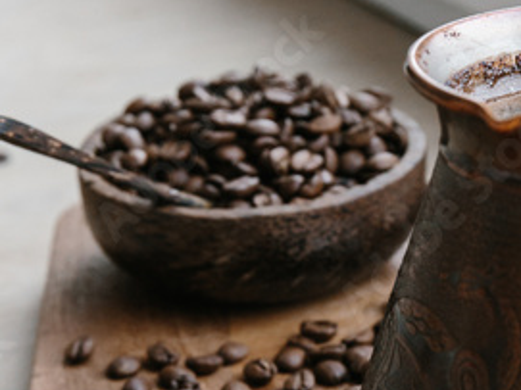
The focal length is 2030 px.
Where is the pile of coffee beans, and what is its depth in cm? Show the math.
Pixel: (258, 139)
Opposite edges: (97, 150), (404, 139)
Apparent size = √((404 − 97)² + (150 − 139)²) = 307 px
True size ≈ 8.6 cm
Distance from the camera = focal length × true size ÷ apparent size = 2030 × 8.6 ÷ 307 = 56.9 cm
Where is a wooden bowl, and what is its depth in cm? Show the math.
Pixel: (258, 235)
Opposite edges: (104, 250), (412, 223)
Apparent size = √((412 − 104)² + (250 − 223)²) = 309 px
True size ≈ 8.3 cm
Distance from the camera = focal length × true size ÷ apparent size = 2030 × 8.3 ÷ 309 = 54.5 cm
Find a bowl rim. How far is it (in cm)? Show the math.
Pixel: (268, 210)
Opposite edges: (83, 183), (425, 160)
Apparent size = √((425 − 83)² + (183 − 160)²) = 343 px
True size ≈ 9.5 cm
Distance from the camera = focal length × true size ÷ apparent size = 2030 × 9.5 ÷ 343 = 56.2 cm
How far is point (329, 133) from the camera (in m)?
0.566
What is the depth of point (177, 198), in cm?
54.3
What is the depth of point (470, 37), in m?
0.426
